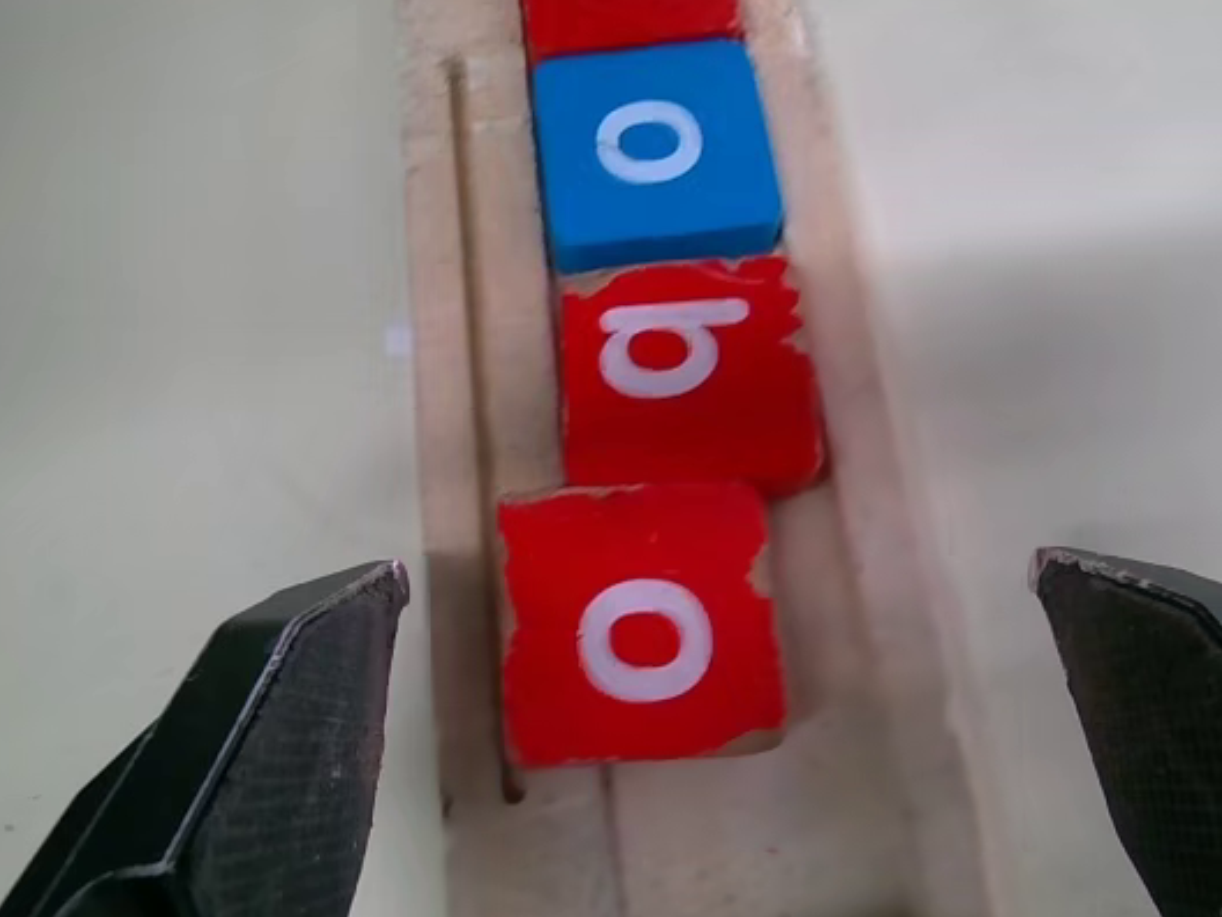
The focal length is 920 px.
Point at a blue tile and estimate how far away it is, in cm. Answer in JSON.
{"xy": [656, 147], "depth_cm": 12.7}
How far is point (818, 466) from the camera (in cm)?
11.3
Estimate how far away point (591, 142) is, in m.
0.128
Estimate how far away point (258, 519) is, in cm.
12.4
